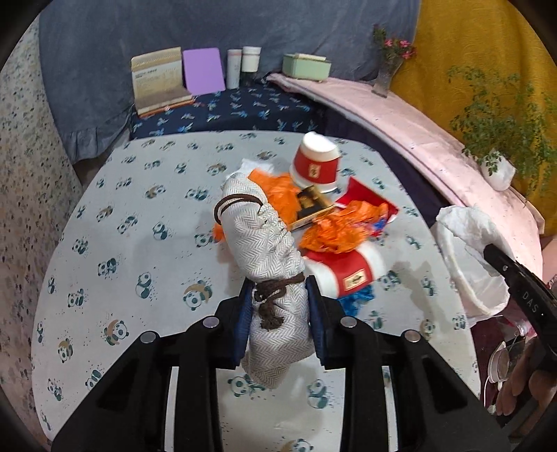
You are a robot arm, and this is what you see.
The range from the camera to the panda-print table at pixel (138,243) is 24.8 cm.
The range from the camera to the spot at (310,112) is 75.0 cm.
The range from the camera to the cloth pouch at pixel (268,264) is 10.6 cm.
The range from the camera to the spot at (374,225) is 23.7 cm.
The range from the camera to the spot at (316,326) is 8.2 cm.
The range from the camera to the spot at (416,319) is 22.4 cm.
